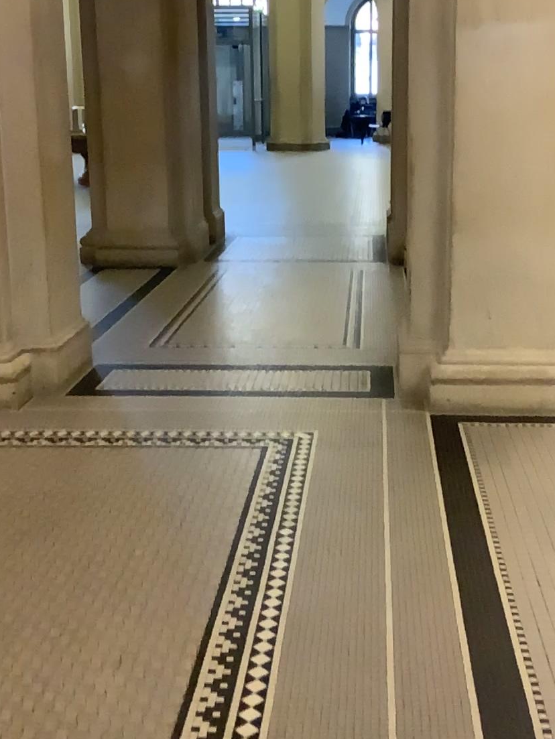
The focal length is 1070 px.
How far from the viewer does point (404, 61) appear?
15.9 feet

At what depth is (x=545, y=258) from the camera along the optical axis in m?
4.88

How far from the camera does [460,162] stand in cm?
468

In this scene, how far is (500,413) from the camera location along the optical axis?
15.8ft

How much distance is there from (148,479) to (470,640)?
5.25ft

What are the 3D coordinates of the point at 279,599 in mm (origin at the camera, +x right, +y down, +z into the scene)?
(7, 672, 3187)

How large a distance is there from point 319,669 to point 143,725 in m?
0.48

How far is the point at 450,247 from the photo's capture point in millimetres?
4767

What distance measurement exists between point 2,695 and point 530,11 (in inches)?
136

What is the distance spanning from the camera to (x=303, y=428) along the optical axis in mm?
4643

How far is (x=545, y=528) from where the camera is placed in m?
3.60

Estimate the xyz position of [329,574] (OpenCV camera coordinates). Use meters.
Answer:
(0.16, 0.63, 3.34)

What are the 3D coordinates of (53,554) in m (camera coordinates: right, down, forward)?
(-0.71, 0.59, 3.50)

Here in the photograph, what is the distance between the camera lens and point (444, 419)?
4.81m

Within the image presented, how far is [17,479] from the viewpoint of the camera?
164 inches
